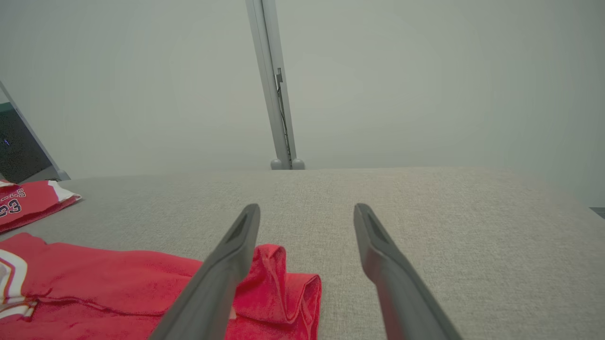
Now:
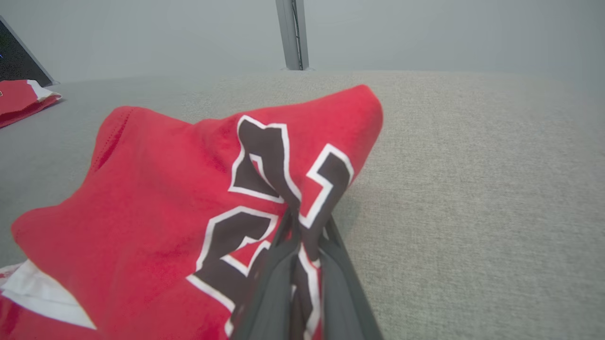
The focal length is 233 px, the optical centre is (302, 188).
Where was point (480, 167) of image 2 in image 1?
[438, 259]
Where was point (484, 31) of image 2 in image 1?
[435, 127]
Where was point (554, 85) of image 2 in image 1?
[491, 178]
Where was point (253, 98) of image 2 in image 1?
[255, 201]
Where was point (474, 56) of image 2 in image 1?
[431, 145]
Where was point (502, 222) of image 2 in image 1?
[458, 306]
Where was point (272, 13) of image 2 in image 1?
[265, 118]
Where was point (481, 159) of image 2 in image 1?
[438, 251]
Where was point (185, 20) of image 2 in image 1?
[191, 123]
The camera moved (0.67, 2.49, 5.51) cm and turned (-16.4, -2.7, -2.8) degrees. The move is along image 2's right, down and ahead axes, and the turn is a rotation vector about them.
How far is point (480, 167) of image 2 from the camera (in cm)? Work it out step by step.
Same point in image 1: (438, 259)
Lens distortion: small
Corrected for the turn = (438, 259) rotated by (16.4, 2.7, 2.8) degrees = (444, 198)
Disparity in x = 444 - 480 = -36 px
Pixels from centre = 444 - 302 = 142 px
Depth = (focal length × move right - pixels from centre × move ahead) / disparity = (233 × 0.67 - 142 × 5.51) / (-36) = (156.11 - 782.42) / (-36) = -626.31 / (-36) = 17.4 cm
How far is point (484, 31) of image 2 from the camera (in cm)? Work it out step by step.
Same point in image 1: (435, 127)
Lens distortion: too large to triangulate
Depth ≈ 48.2 cm
